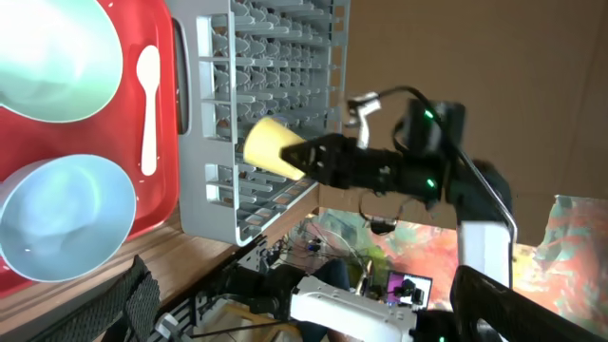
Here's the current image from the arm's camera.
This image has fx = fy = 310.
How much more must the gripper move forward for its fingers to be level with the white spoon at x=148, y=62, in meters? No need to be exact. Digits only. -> 0.31
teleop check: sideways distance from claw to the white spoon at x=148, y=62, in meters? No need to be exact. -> left 0.19
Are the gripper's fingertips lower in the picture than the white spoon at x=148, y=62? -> yes
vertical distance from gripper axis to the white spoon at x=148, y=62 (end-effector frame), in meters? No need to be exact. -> up 0.03
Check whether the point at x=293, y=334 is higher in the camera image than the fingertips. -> no
